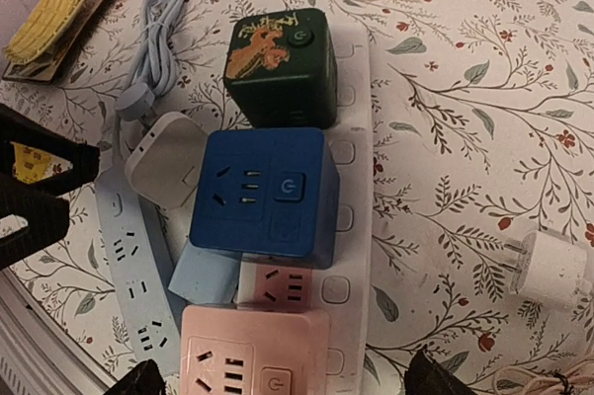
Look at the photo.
Question: If y increases upward from the bottom of the image, is the y of the white adapter @ x=165, y=156 minus the y of the small light blue adapter @ x=205, y=274 negative or positive?
Answer: Positive

Question: Calling sorted(objects, key=lambda o: o.y) on pixel coordinates with y pointing down, which is last, the strip @ x=350, y=269 or the white adapter @ x=165, y=156?
Answer: The strip

Question: If a grayscale depth render shows close things white and distant things black, which would be whiter, the white adapter @ x=165, y=156 or the loose white charger @ x=551, y=269?
Answer: The loose white charger

Question: If the strip @ x=350, y=269 should be pushed away from the white adapter @ x=165, y=156, do the fingers go on its left or right side in the camera image?
Answer: Left

Question: Hauling the loose white charger @ x=551, y=269 over to the strip @ x=350, y=269, which side of the loose white charger @ x=551, y=269 is the trailing side, right or left?
Answer: Right

Question: After giving the photo a quarter turn to the left, is the gripper above or below the white adapter @ x=165, y=156?
Answer: Above

